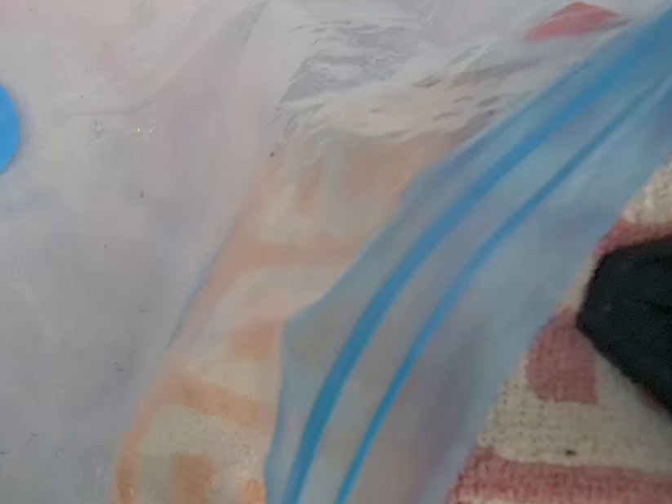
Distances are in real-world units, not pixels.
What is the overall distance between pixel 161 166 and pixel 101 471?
0.122 m

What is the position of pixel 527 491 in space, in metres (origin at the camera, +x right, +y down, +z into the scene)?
(0.028, 0.033, 0.079)

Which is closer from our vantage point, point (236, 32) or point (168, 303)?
point (168, 303)

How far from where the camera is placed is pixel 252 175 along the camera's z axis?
0.250m

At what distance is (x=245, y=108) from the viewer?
0.262 metres

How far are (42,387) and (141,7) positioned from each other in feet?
0.557

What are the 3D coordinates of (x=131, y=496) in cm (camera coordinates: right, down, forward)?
(-7.6, 8.4, 18.6)

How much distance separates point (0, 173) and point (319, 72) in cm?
14.7

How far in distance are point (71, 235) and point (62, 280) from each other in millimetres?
18

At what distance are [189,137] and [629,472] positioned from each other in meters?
0.218

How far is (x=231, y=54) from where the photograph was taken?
0.893 ft

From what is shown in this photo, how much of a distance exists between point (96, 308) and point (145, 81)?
0.333ft

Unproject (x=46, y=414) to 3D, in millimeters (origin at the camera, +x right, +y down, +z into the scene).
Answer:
(-109, 57, 192)

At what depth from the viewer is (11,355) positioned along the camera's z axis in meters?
0.198

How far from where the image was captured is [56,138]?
0.236m

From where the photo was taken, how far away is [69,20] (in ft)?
0.853

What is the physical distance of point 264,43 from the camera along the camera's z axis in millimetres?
278

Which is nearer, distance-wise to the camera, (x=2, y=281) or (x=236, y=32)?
(x=2, y=281)

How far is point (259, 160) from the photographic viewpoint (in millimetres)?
254

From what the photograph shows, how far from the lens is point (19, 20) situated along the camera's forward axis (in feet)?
0.835
